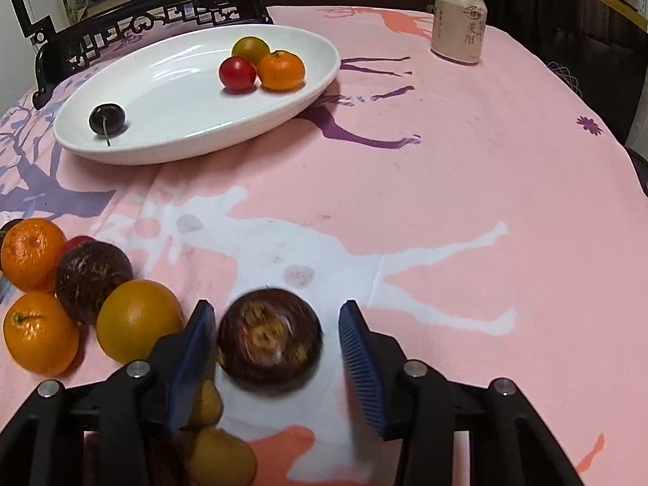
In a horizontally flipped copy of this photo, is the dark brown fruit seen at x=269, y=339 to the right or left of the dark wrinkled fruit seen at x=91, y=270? Left
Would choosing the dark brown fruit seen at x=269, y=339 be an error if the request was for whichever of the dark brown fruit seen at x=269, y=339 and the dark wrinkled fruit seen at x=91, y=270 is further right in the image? No
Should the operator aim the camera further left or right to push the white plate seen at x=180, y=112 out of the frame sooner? Right
